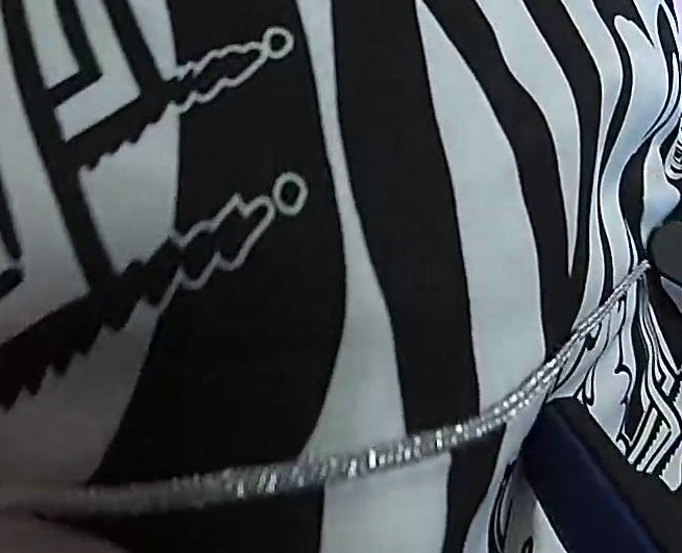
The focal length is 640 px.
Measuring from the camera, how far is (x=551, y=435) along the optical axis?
0.095 metres

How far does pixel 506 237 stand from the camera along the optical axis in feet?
0.227

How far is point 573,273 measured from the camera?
84mm

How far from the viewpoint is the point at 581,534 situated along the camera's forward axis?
0.085m

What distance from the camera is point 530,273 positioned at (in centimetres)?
7.3

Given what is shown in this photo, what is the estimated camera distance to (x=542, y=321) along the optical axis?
0.075 m

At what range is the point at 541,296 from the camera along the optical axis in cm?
7.4

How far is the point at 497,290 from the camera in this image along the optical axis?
67mm
